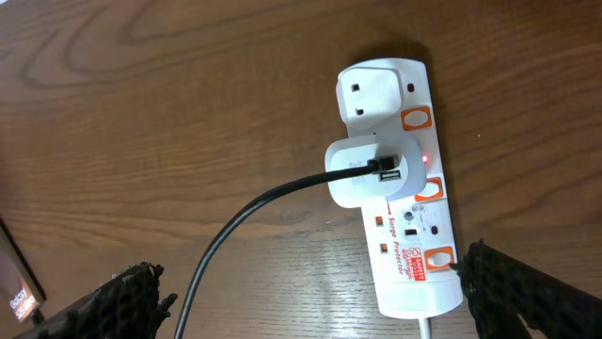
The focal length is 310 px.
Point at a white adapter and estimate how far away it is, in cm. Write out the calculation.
Location: (383, 94)
Edge pixels: (366, 61), (409, 318)
Apparent size = sqrt((409 - 366)^2 + (318 - 61)^2) = 261 px
Real size ≈ 20.7 cm
Depth = focal length * real size / apparent size = 310 * 20.7 / 261 = 24.6 cm
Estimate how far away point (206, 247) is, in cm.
34.0
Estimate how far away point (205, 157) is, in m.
0.327
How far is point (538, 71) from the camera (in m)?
0.218
